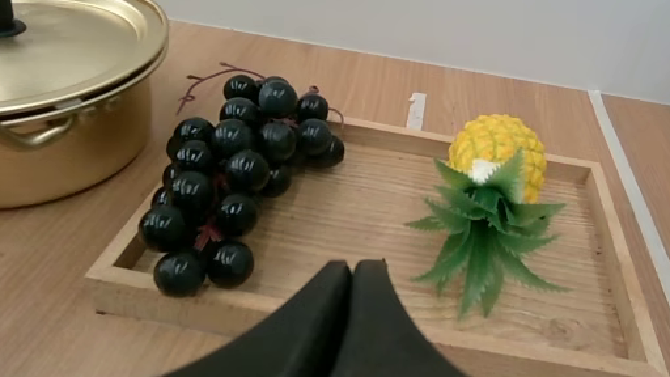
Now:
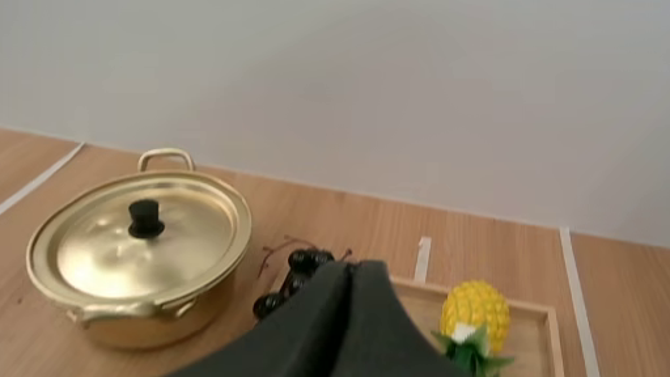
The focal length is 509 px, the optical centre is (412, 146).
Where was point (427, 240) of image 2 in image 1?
[420, 95]
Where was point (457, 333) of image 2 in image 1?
[475, 170]
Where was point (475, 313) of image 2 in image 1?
[501, 146]
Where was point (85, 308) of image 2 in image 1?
out of view
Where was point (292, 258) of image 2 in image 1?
[229, 86]
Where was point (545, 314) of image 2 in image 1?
[587, 171]
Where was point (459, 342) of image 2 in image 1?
[480, 182]
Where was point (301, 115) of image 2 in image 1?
out of view
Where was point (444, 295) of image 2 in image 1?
[449, 140]
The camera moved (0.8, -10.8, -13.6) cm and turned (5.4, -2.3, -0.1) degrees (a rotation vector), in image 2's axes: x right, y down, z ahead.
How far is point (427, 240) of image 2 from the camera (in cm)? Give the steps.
Same point in image 1: (420, 95)
Lens distortion: small
Without the rotation = (420, 95) rotated by (-5.4, 2.3, 0.1) degrees = (440, 143)
Shift in y = 143 - 240 = -97 px
Pixels from centre = 143 - 146 = -3 px
Depth = (focal length * move down - pixels from centre * move ahead) / shift = (509 * (-10.8) - (-3) * (-13.6)) / (-97) = (-5497.2 - 40.8) / (-97) = -5538 / (-97) = 57.1 cm
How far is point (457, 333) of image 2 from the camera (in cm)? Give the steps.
Same point in image 1: (475, 170)
Lens distortion: small
Without the rotation = (475, 170) rotated by (-5.4, 2.3, 0.1) degrees = (496, 219)
Shift in y = 219 - 333 = -114 px
Pixels from centre = 219 - 146 = 73 px
Depth = (focal length * move down - pixels from centre * move ahead) / shift = (509 * (-10.8) - 73 * (-13.6)) / (-114) = (-5497.2 - (-992.8)) / (-114) = -4504.4 / (-114) = 39.5 cm
